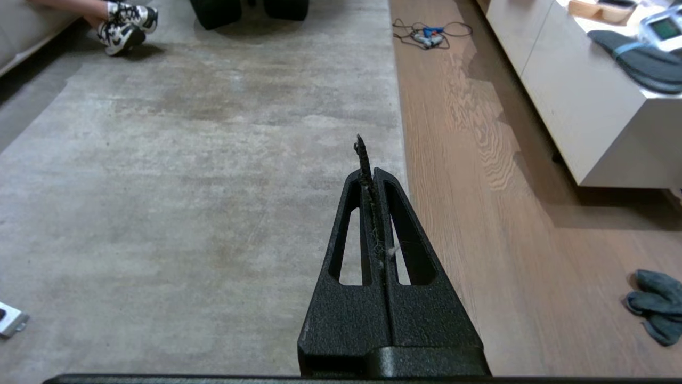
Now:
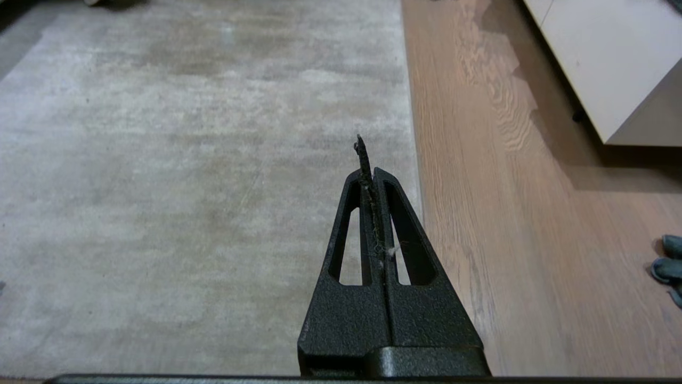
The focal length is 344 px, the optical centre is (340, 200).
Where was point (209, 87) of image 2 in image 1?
[219, 131]
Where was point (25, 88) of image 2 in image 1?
[51, 132]
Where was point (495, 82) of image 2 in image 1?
[481, 127]
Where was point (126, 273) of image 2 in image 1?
[141, 307]
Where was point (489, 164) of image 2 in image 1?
[477, 203]
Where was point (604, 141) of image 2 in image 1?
[578, 182]
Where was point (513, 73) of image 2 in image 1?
[498, 118]
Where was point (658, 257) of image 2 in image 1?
[632, 290]
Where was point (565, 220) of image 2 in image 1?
[547, 256]
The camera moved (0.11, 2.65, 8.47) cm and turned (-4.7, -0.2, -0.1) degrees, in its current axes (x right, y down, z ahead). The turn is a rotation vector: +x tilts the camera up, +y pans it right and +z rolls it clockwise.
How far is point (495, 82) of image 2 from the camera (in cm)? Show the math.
Match in image 1: (481, 127)
Lens distortion: small
Corrected for the turn = (481, 127) rotated by (4.7, 0.2, 0.1) degrees = (486, 97)
Shift in y = 97 − 82 = 15 px
Pixels from centre = 97 − 200 = -103 px
Depth = (focal length × move down − pixels from centre × move ahead) ÷ shift = (344 × 2.65 − (-103) × 8.47) ÷ 15 = (911.6 − (-872.41)) ÷ 15 = 1784.01 ÷ 15 = 118.9 cm
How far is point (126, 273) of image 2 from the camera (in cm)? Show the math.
Match in image 1: (141, 307)
Lens distortion: small
Corrected for the turn = (141, 307) rotated by (4.7, 0.2, 0.1) degrees = (147, 276)
Shift in x = 147 − 126 = 21 px
Pixels from centre = 147 − 340 = -193 px
Depth = (focal length × move right − pixels from centre × move ahead) ÷ shift = (344 × 0.11 − (-193) × 8.47) ÷ 21 = (37.84 − (-1634.71)) ÷ 21 = 1672.55 ÷ 21 = 79.6 cm
